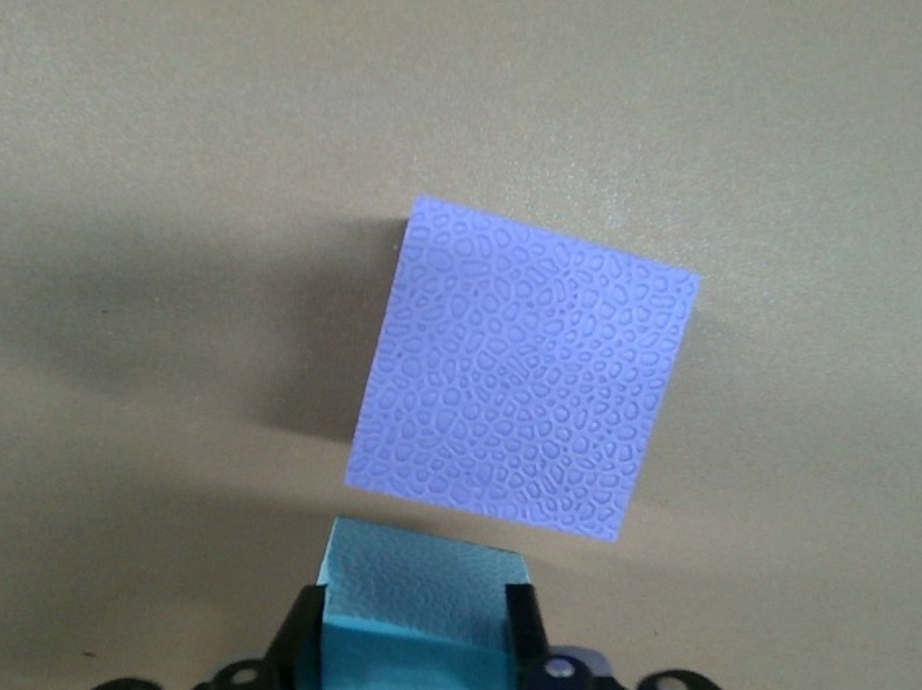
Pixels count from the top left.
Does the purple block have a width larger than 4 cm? yes
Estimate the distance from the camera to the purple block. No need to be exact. Roughly 12 cm.
